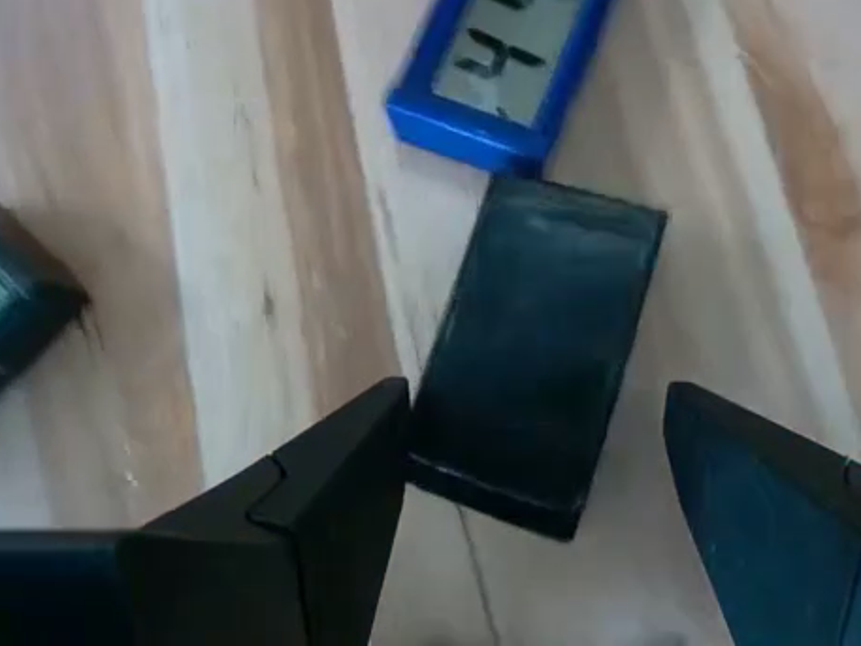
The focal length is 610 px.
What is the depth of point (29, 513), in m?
0.125
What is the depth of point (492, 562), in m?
0.120
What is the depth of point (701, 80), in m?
0.135
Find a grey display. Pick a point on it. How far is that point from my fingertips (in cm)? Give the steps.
Where the fingertips would meet: pixel (537, 419), depth: about 11.0 cm
Grey display: pixel (496, 72), depth: about 12.5 cm
Ahead = object depth - fingertip depth = 12.5 - 11.0 = 1.5 cm
Right of the fingertips: about -0.7 cm
Down from the fingertips: about -6.8 cm
Total distance = sqrt(ahead^2 + right^2 + down^2) = sqrt(1.5^2 + (-0.7)^2 + (-6.8)^2) = 7.0 cm
